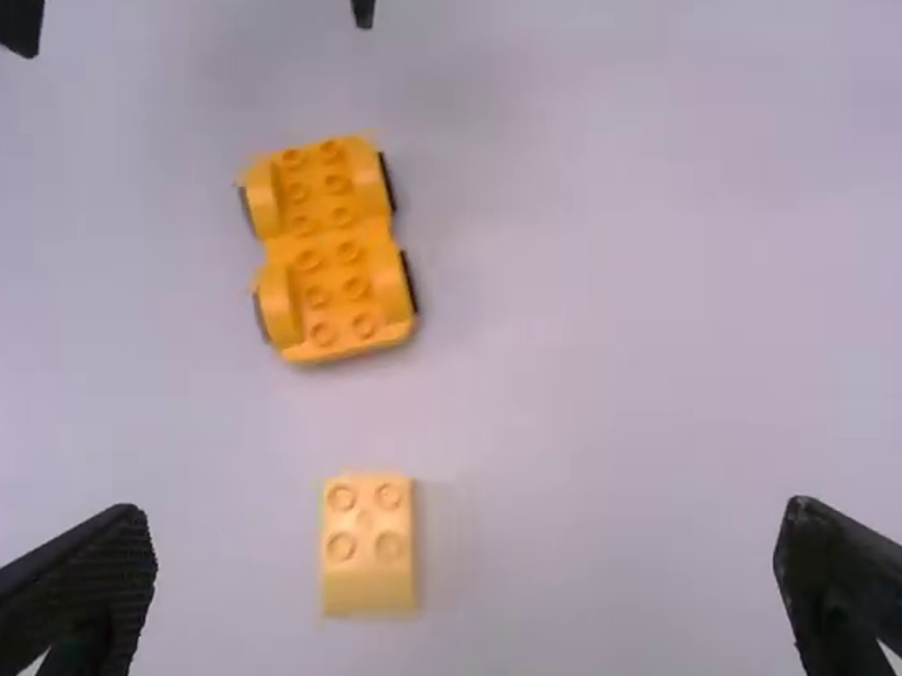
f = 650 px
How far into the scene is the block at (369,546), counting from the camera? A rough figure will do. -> 22 cm
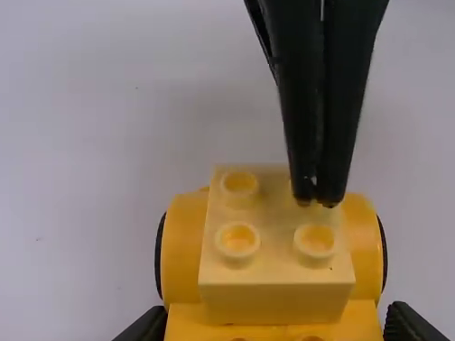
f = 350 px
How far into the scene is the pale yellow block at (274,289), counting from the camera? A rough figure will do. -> 7 cm
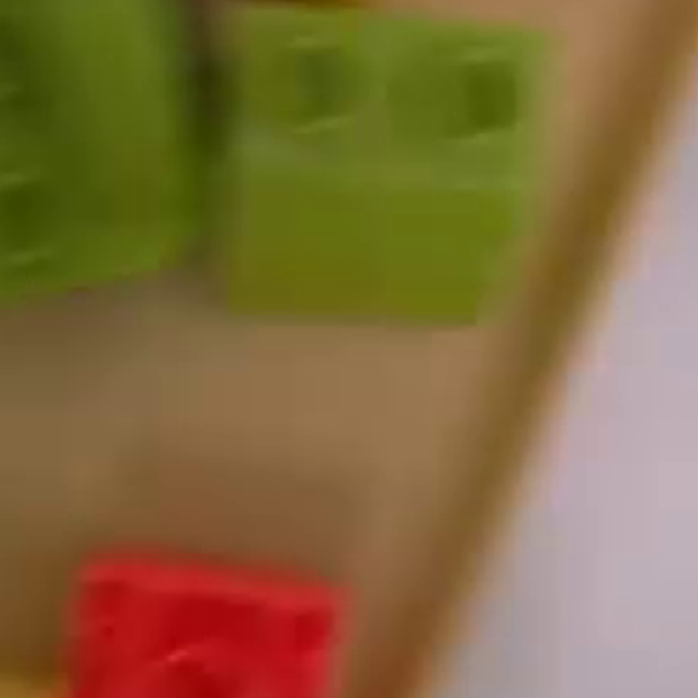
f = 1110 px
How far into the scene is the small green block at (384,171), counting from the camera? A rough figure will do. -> 12 cm
